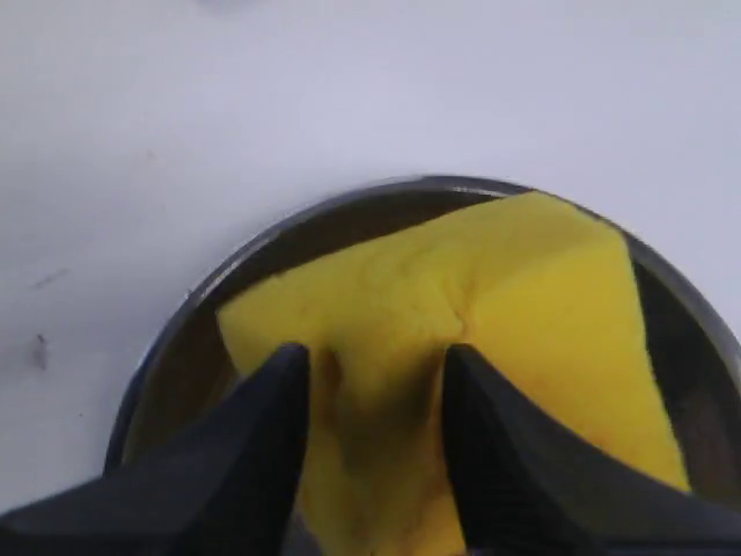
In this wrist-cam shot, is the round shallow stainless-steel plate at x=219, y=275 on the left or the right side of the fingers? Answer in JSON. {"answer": "left"}
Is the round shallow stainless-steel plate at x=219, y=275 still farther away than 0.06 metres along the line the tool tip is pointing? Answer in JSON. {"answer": true}
